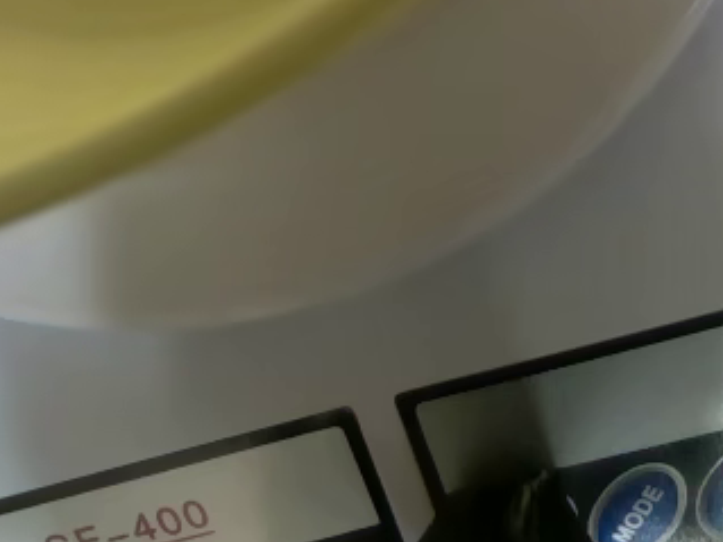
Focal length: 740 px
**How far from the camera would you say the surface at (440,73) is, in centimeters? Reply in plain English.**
The estimated depth of the surface at (440,73) from the camera is 7.3 centimeters.

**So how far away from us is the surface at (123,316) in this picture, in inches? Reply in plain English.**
In this image, the depth of the surface at (123,316) is roughly 3.5 inches.

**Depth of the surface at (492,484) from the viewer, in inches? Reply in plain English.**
Seen from the camera, the surface at (492,484) lies at a depth of 3.6 inches.

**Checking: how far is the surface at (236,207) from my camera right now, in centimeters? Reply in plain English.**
Along the camera's viewing axis, the surface at (236,207) is 8.1 centimeters out.

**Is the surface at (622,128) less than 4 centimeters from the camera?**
no

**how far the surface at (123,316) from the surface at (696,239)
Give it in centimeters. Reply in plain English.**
The direct distance between the surface at (123,316) and the surface at (696,239) works out to 6.5 centimeters.

